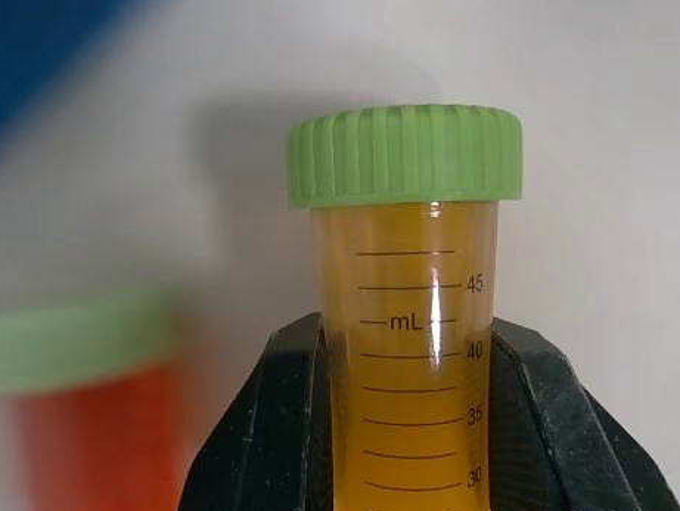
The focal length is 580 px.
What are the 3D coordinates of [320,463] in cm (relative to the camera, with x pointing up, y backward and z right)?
(-2.6, -7.1, -0.2)

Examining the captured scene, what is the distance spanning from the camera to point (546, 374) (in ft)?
0.243

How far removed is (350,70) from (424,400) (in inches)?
2.56

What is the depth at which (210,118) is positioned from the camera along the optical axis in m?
0.116

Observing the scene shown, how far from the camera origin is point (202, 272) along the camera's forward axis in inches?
4.56

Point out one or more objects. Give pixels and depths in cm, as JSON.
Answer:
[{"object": "yellow-orange test tube", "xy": [410, 399], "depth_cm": 8.1}]

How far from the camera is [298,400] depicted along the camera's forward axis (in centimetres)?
7.1

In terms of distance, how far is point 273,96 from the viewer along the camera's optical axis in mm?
115

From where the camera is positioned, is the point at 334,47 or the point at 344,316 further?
the point at 334,47

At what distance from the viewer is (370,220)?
0.080 m

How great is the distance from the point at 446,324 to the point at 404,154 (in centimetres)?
2.4

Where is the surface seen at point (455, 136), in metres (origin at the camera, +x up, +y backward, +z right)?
(0.015, -0.075, 0.015)

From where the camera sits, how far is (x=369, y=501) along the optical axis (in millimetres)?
86

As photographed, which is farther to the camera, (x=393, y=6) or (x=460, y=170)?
(x=393, y=6)

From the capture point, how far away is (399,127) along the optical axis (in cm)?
7.5

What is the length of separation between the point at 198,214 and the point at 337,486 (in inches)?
2.30

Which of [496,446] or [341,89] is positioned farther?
[341,89]

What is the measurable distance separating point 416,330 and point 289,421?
22 mm
